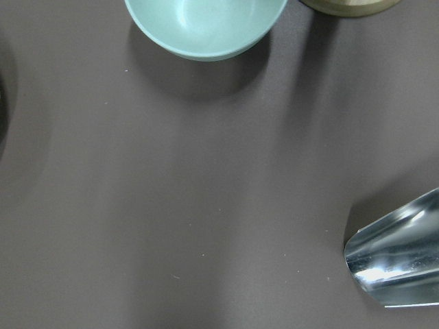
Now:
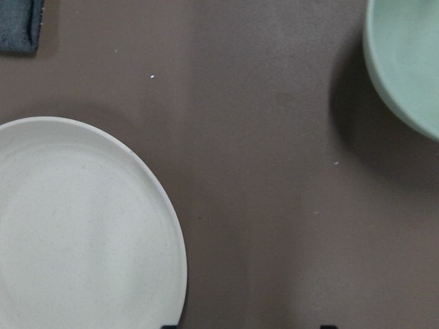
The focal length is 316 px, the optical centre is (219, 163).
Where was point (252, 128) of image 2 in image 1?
[73, 35]
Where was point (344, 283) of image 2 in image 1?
[114, 155]
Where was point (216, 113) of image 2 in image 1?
[51, 20]
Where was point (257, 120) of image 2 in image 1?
[78, 30]
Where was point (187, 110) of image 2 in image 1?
[31, 14]
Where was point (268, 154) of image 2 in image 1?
[80, 55]
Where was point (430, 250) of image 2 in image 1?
[175, 140]
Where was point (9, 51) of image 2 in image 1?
out of view
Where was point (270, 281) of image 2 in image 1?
[63, 146]
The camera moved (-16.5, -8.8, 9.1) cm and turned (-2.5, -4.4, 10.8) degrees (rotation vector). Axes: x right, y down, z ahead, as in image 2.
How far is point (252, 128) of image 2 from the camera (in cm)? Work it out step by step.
In image 1: (73, 35)
Lens distortion: small
With the camera's turn undone = (73, 35) rotated by (2.5, 4.4, -10.8) degrees = (77, 51)
Disparity in x = 77 - 252 = -175 px
Pixels from centre = 77 - 219 = -142 px
Depth = (focal length * move right - pixels from centre * move ahead) / disparity = (316 * (-16.5) - (-142) * 9.1) / (-175) = (-5214 - (-1292.2)) / (-175) = -3921.8 / (-175) = 22.4 cm
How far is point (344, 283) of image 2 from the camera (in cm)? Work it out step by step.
In image 1: (114, 155)
Lens distortion: small
With the camera's turn undone = (114, 155) rotated by (2.5, 4.4, -10.8) degrees = (139, 159)
Disparity in x = 139 - 344 = -205 px
Pixels from centre = 139 - 219 = -80 px
Depth = (focal length * move right - pixels from centre * move ahead) / disparity = (316 * (-16.5) - (-80) * 9.1) / (-205) = (-5214 - (-728)) / (-205) = -4486 / (-205) = 21.9 cm
